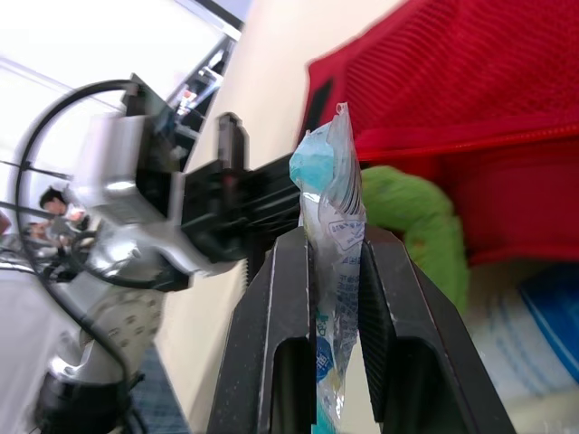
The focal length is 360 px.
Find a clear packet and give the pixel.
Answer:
(329,207)

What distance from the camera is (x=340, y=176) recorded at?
0.076 m

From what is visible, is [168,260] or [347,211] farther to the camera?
[168,260]

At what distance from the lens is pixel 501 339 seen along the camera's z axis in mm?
128

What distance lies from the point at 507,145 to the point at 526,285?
5.2 centimetres

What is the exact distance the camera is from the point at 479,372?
57 millimetres

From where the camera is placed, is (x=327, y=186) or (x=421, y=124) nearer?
(x=327, y=186)

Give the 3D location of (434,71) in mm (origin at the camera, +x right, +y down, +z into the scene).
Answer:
(70, -72, 172)

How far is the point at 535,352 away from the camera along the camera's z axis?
0.389 feet

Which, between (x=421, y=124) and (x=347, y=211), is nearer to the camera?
(x=347, y=211)

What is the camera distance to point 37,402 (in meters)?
0.239

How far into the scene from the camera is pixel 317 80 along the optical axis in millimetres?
268

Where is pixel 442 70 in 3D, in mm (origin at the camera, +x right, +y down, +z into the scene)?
(72, -71, 169)

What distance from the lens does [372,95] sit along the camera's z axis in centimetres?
20.5

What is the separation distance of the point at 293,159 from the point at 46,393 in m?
0.264

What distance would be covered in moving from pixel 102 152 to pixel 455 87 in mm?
163

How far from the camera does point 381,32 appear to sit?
0.704ft

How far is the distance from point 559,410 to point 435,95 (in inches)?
5.30
